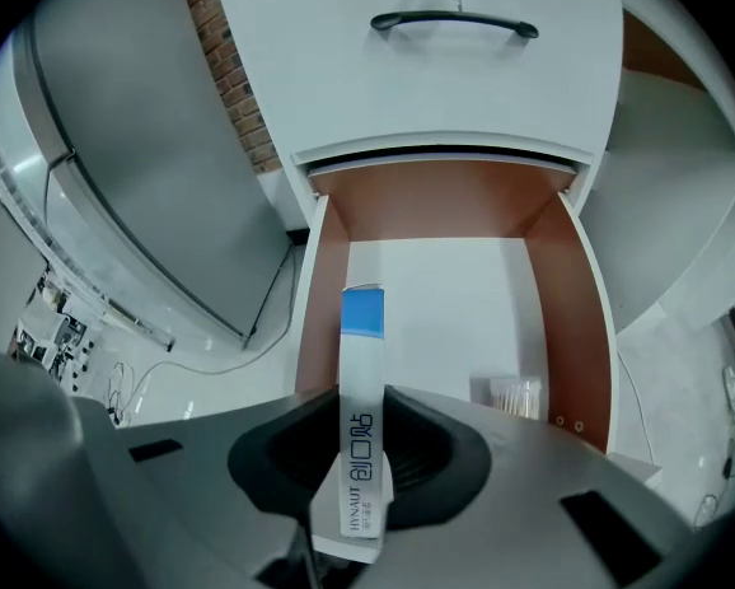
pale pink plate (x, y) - No pale pink plate visible.
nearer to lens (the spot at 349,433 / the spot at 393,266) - The spot at 349,433.
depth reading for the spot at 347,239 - 27.3 centimetres.
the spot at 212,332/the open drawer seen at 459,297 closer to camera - The open drawer seen at 459,297.
